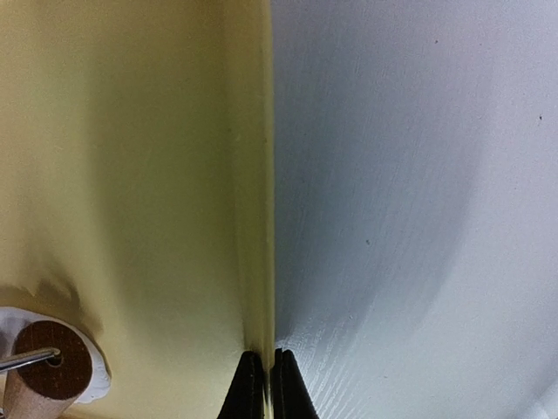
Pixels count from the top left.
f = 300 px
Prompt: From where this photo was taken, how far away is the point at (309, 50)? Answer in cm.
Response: 6.4

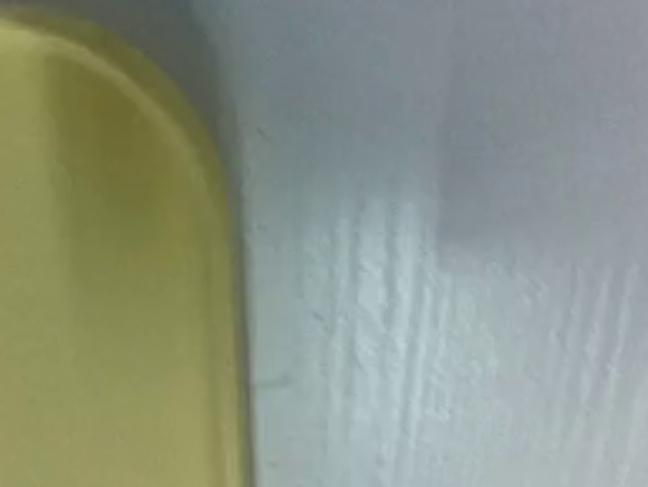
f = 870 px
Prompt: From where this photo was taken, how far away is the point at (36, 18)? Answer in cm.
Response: 12.8

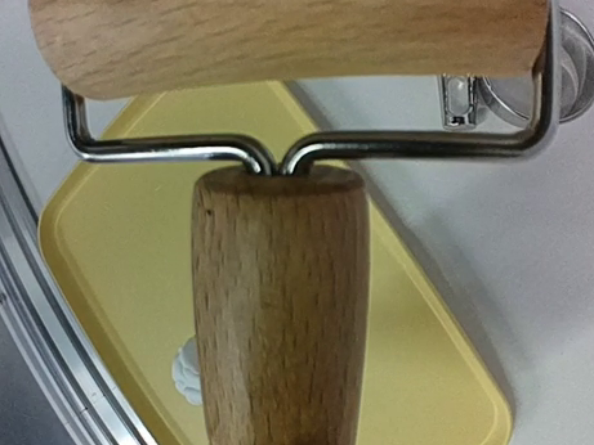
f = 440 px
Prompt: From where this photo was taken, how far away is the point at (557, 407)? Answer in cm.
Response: 20.7

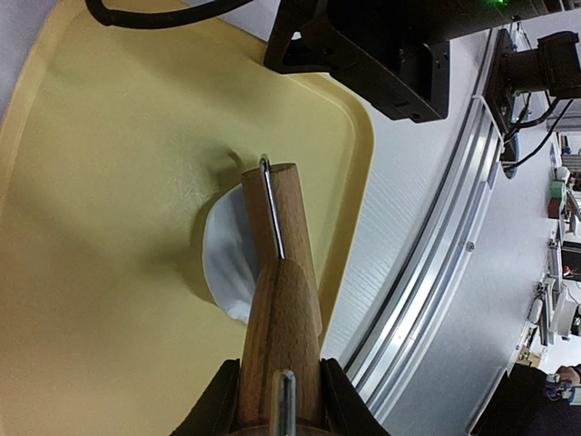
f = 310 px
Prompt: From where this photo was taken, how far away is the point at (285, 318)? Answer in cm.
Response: 9.6

